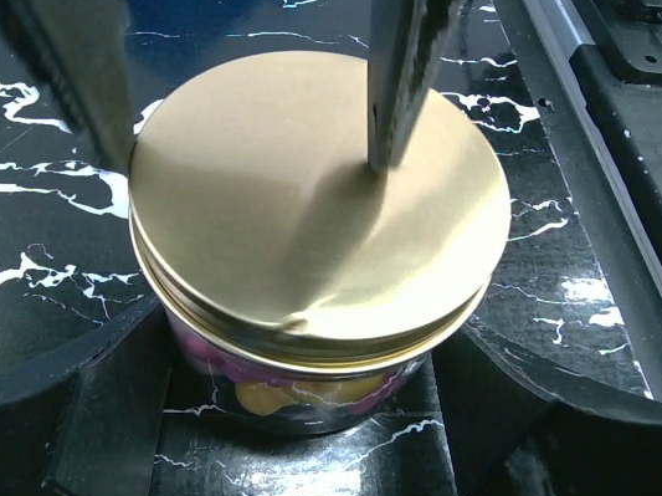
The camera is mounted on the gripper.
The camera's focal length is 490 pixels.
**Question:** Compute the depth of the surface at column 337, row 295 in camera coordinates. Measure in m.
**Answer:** 0.086 m

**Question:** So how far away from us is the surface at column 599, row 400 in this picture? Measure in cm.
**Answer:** 7.3 cm

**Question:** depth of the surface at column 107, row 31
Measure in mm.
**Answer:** 86 mm

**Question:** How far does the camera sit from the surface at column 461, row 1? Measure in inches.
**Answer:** 2.8 in

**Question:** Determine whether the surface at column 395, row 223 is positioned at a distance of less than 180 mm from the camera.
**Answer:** yes

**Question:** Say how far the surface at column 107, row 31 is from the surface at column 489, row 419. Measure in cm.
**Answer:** 10.4 cm

